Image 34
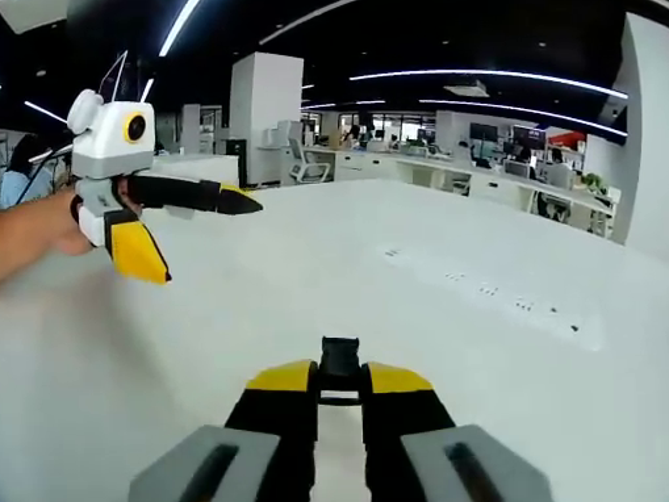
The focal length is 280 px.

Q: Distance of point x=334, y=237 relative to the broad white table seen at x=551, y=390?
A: 314 mm
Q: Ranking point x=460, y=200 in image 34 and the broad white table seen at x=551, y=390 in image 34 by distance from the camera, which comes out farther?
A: point x=460, y=200 in image 34
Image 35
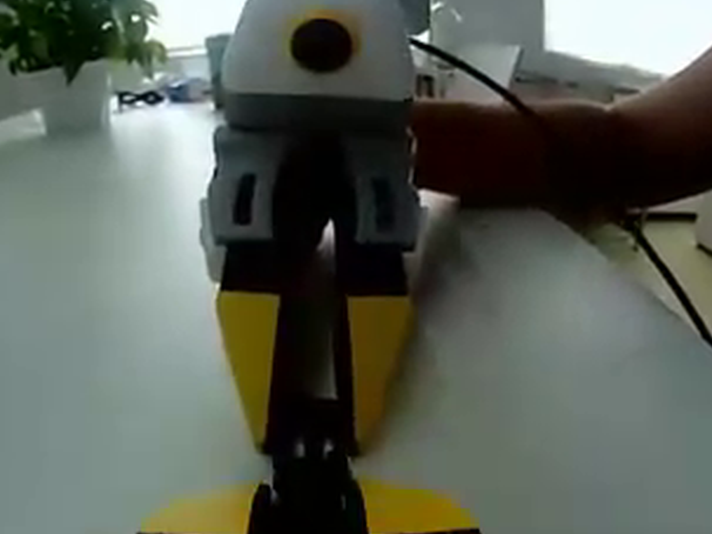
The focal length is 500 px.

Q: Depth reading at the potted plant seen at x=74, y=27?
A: 662 mm
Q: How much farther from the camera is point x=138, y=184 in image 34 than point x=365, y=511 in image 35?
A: 119 mm
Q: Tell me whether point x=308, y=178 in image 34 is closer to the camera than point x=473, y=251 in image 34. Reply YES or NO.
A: NO
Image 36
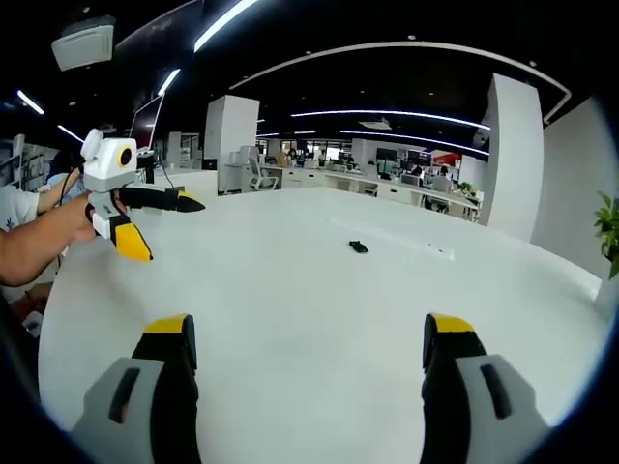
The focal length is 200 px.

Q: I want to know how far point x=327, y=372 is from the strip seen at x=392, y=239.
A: 336 mm
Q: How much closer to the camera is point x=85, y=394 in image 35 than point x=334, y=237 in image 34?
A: 215 mm
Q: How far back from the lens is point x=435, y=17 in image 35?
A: 2097 mm
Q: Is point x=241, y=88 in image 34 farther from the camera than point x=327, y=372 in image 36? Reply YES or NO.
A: YES
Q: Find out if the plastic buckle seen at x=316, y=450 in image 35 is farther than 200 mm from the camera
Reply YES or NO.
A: NO
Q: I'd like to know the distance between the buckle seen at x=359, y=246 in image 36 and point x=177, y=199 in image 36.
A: 301 mm
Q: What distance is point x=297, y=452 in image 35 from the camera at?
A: 135 mm
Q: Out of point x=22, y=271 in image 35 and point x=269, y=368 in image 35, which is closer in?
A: point x=269, y=368 in image 35
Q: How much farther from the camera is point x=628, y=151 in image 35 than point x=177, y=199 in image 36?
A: 90 mm
